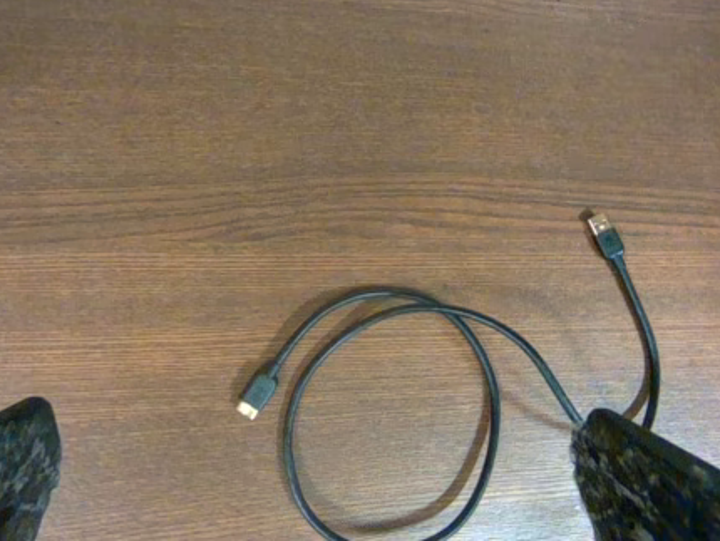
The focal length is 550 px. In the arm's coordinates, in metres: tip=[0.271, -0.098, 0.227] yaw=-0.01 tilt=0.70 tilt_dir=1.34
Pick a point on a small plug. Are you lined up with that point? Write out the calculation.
Small plug: at (258, 391)
Going straight down, the gripper lands at: (257, 385)
Error right in the image: about 0.001 m
Error up in the image: about -0.004 m
Image right, in the arm's axes = (cos(yaw), sin(yaw)) = (cos(-0.01), sin(-0.01)) = (1.000, -0.010)
Image up, in the arm's axes = (-sin(yaw), cos(yaw)) = (0.010, 1.000)
Move = error right * image right + error up * image up = 0.001 * (1.000, -0.010) + (-0.004) * (0.010, 1.000) = (0.001, -0.004) m
Target = tip + move = (0.271, -0.098) + (0.001, -0.004) = (0.272, -0.102) m
Distance to move = sqrt(0.001^2 + (-0.004)^2) = 0.004 m
Lined up (within 0.02 m)? 0.004 < 0.02, so yes
